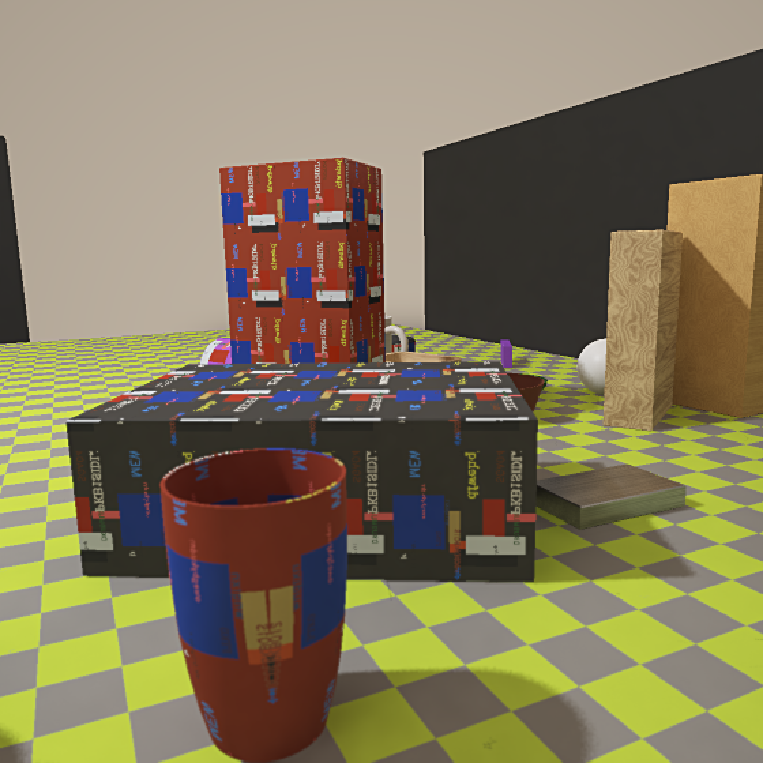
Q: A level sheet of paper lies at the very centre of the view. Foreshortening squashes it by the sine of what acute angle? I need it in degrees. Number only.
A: 11
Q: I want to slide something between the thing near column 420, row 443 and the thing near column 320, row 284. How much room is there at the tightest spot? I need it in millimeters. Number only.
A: 84
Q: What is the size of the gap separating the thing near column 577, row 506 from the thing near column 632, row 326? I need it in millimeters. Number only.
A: 160
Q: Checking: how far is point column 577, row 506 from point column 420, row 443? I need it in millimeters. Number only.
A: 134
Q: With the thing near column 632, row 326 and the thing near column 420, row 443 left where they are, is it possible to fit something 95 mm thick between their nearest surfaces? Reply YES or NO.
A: YES
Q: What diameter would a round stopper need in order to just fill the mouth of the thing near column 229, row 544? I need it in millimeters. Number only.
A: 60
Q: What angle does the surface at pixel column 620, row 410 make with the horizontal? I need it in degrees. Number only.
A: 90
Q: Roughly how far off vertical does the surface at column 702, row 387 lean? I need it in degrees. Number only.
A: 0
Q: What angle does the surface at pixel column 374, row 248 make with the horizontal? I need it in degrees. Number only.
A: 90
